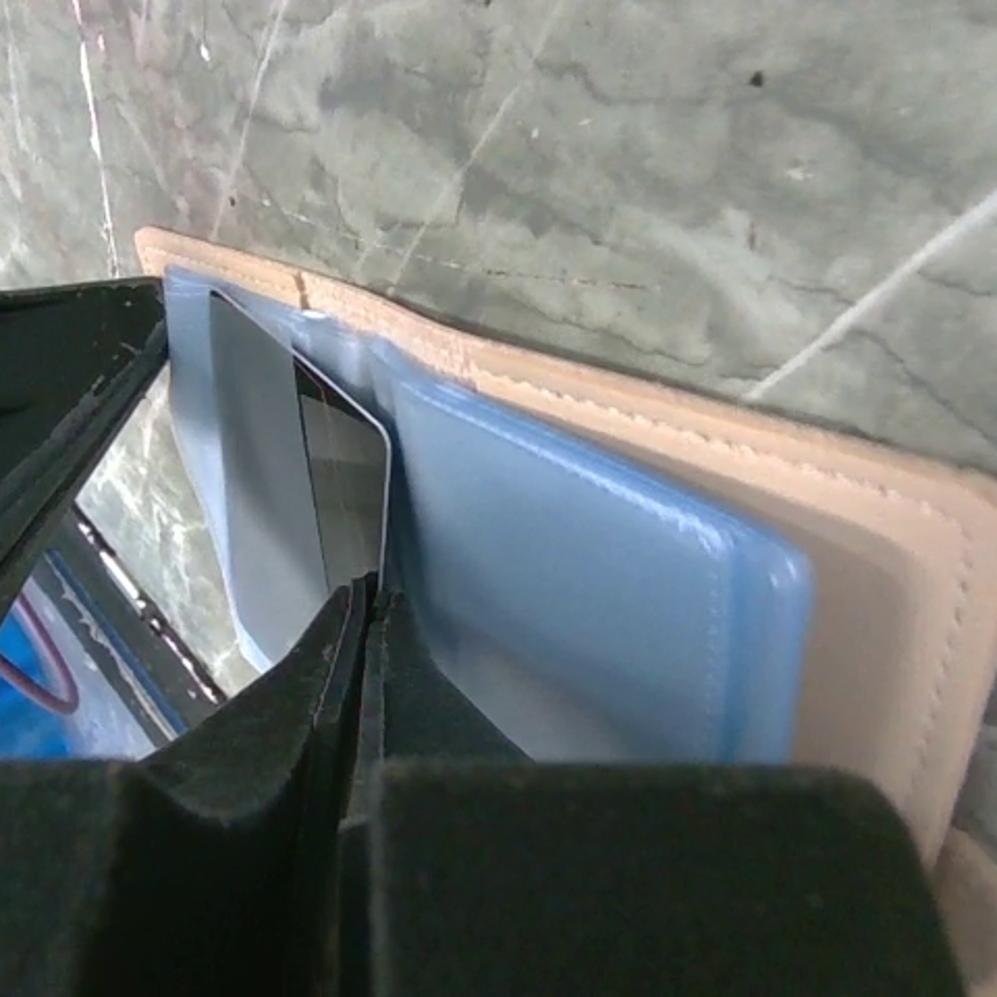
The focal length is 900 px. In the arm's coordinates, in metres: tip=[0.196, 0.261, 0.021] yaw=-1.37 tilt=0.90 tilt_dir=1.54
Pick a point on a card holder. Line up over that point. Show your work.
Card holder: at (611, 603)
Where the gripper would land: (420, 577)
Error right in the image ≈ 0.041 m
Error up in the image ≈ 0.030 m, after correcting for the viewing angle (in raw pixels, the point is below the landing spot)
Image right, in the arm's axes = (cos(yaw), sin(yaw)) = (cos(-1.37), sin(-1.37)) = (0.199, -0.980)
Image up, in the arm's axes = (-sin(yaw), cos(yaw)) = (0.980, 0.199)
Move = error right * image right + error up * image up = 0.041 * (0.199, -0.980) + 0.030 * (0.980, 0.199) = (0.038, -0.034) m
Target = tip + move = (0.196, 0.261) + (0.038, -0.034) = (0.234, 0.227) m
Length of the move = sqrt(0.038^2 + (-0.034)^2) = 0.051 m
Lined up already (within 0.02 m)? 0.051 >= 0.02, so no
